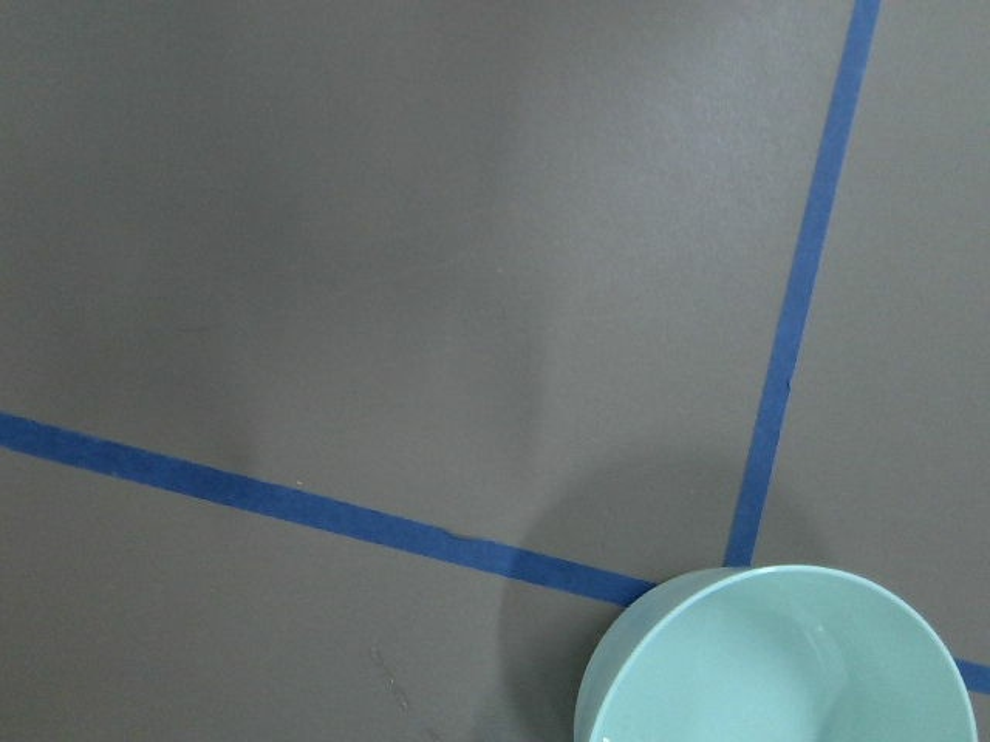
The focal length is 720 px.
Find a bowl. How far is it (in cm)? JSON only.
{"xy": [795, 653], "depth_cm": 23.5}
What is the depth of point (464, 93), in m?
0.228
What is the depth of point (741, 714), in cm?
23.2
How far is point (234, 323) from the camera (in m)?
0.215
